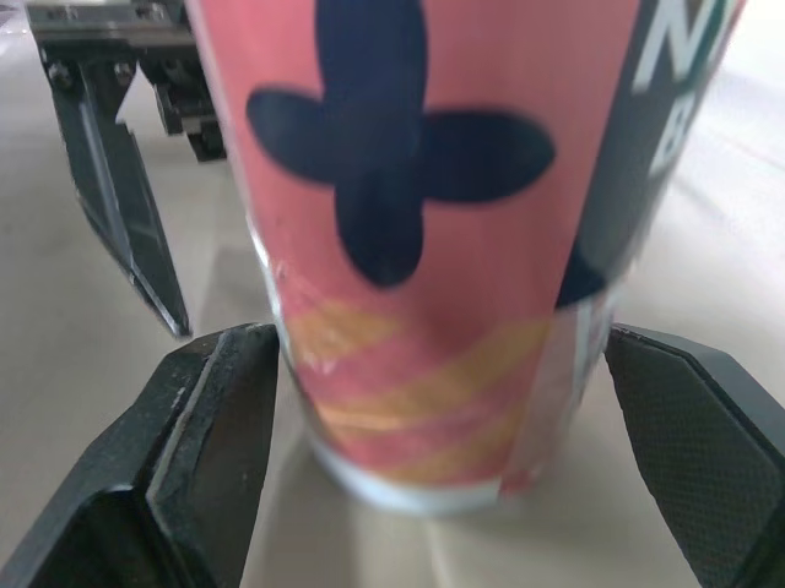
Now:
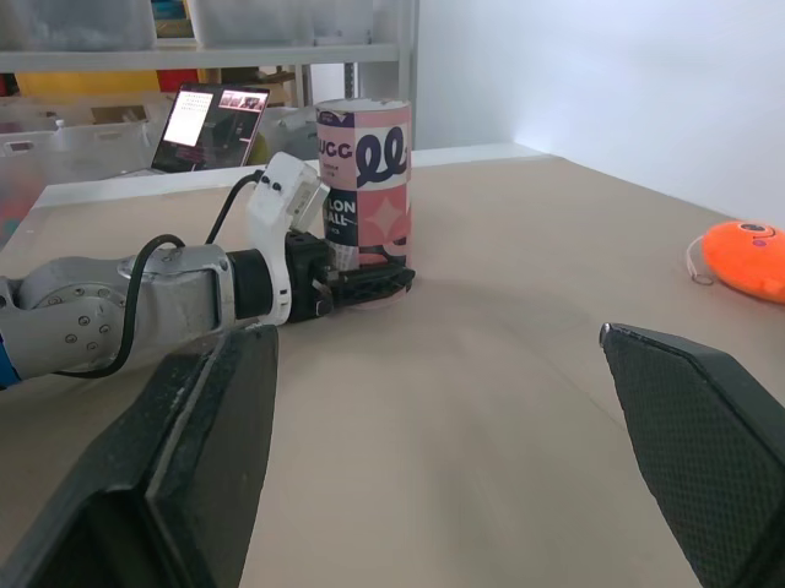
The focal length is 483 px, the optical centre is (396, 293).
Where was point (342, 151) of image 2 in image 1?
out of view
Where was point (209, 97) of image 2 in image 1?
out of view
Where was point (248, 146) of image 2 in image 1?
out of view
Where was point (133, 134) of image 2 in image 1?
out of view
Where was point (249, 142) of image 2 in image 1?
out of view
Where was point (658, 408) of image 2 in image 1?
on the gripper
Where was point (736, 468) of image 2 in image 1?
on the gripper
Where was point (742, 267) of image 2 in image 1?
out of view
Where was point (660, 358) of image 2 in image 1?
on the gripper
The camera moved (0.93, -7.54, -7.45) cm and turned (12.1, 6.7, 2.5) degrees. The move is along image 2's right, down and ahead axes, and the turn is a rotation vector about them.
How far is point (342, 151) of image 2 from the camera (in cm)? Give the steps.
Same point in image 1: out of view, so can't triangulate
Estimated depth: about 32.1 cm
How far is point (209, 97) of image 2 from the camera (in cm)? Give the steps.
Same point in image 1: out of view, so can't triangulate
Estimated depth: about 94.2 cm
